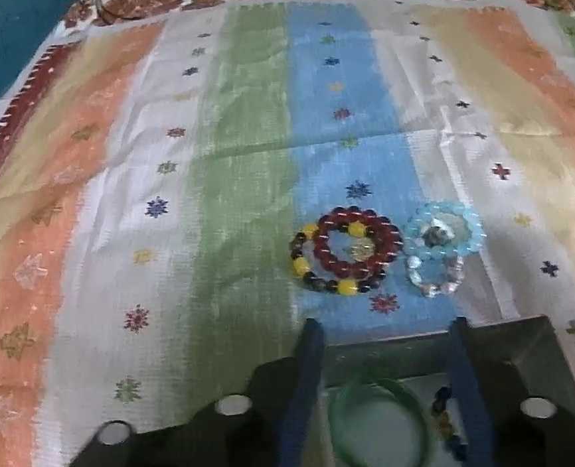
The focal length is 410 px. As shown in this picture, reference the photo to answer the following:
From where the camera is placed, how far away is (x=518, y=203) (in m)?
0.331

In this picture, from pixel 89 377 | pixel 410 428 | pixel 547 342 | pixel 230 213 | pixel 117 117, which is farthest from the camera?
pixel 117 117

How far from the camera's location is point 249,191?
0.378m

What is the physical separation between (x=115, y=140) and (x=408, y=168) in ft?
1.086

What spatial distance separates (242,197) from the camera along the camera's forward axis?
0.373 meters

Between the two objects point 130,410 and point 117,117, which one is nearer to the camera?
point 130,410

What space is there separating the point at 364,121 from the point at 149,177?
0.234 meters

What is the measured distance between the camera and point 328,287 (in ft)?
0.996

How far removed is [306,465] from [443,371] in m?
0.113

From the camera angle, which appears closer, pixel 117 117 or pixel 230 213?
pixel 230 213

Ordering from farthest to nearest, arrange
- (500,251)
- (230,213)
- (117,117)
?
(117,117) → (230,213) → (500,251)

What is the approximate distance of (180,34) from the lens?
596 mm

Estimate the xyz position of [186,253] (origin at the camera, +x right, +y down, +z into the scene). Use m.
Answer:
(-0.085, 0.016, 0.335)

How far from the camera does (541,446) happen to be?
2.30 inches

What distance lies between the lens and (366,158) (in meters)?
0.387

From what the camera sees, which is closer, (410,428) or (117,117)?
(410,428)

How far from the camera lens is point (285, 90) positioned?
0.472 metres

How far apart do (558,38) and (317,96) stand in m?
0.490

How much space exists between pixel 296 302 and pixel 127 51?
20.68 inches

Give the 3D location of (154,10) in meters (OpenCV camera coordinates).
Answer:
(-0.285, -0.425, 0.689)

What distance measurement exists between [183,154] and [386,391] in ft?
1.002

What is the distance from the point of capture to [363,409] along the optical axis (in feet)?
0.797

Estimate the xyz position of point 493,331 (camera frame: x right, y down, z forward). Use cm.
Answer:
(11.8, 5.9, 21.2)
